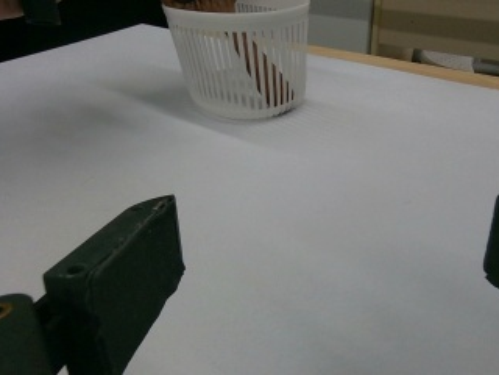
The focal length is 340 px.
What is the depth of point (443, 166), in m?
0.264
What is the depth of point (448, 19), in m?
1.257
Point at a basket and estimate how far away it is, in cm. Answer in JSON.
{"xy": [240, 49], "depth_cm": 27.7}
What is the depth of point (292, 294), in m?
0.178
